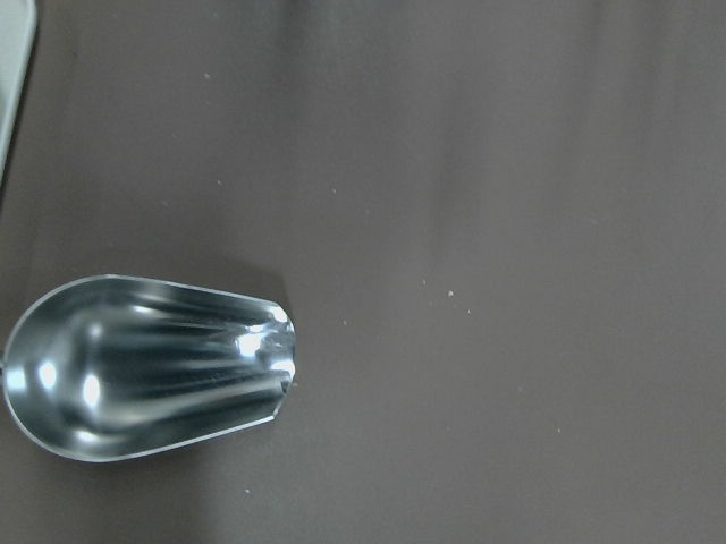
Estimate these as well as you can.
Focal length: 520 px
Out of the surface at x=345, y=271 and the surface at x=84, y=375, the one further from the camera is the surface at x=345, y=271.
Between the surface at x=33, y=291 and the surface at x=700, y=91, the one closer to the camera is the surface at x=33, y=291.
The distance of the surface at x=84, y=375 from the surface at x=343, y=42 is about twenty-five centimetres.
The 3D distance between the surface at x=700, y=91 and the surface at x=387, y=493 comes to thirty-five centimetres.
